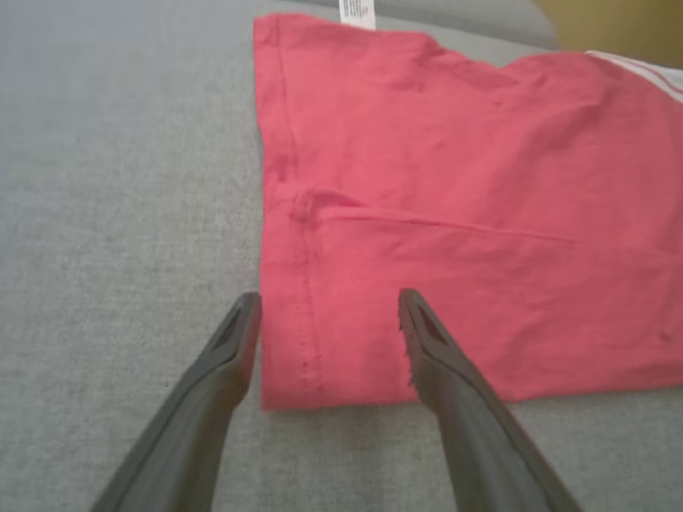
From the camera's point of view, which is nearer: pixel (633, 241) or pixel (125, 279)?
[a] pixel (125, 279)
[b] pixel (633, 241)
[a]
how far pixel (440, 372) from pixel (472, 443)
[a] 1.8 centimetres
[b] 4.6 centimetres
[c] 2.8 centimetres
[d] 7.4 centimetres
[a]
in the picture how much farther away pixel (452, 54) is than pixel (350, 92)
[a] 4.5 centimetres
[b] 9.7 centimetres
[a]
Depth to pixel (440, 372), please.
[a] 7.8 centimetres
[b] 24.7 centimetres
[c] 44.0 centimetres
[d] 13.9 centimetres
[a]
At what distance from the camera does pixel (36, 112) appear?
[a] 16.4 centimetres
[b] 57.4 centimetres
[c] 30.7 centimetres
[a]
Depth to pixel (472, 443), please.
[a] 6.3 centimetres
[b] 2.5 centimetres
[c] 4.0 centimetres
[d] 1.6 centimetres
[a]
